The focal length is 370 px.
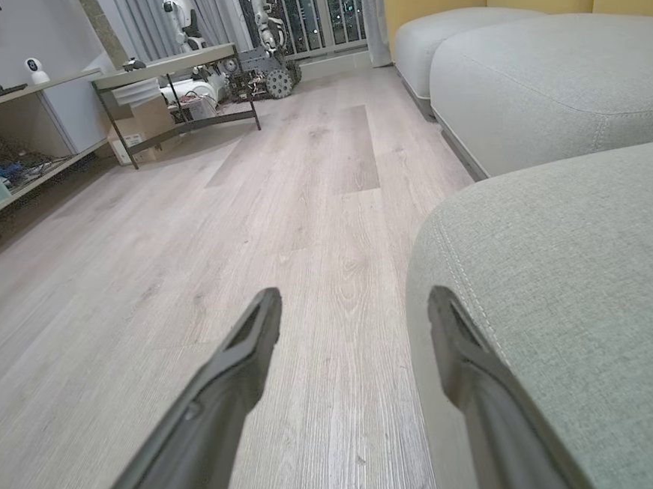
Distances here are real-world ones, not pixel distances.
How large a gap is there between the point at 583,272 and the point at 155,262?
3.738 feet

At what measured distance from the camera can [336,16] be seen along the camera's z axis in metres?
3.382

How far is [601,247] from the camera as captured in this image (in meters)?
0.250

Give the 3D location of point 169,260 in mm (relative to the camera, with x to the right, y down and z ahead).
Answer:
(-467, 48, 1145)

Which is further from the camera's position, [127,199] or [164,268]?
[127,199]

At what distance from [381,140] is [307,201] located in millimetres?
547

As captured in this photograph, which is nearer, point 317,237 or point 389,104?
point 317,237

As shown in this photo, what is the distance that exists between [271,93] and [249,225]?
2.046 m

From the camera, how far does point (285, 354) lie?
71.8 centimetres

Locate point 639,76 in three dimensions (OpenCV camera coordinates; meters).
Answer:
(0.489, -0.264, 0.539)

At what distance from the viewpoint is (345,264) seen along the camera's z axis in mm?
911

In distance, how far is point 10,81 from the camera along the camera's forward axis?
197.7 centimetres

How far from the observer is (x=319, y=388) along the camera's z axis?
0.637 meters

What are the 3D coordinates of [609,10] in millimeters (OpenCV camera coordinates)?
(959, -799, 1169)

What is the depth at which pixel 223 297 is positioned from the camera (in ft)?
3.018

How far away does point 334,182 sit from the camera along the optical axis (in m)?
1.341

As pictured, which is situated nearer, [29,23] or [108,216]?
[108,216]

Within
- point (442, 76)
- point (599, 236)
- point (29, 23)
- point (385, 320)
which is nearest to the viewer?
point (599, 236)

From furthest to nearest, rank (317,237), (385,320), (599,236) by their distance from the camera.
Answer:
(317,237), (385,320), (599,236)

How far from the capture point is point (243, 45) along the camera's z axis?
331.0 cm

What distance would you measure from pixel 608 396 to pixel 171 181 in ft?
6.016

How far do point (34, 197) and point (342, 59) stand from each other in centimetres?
258.1

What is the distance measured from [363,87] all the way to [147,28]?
1812mm
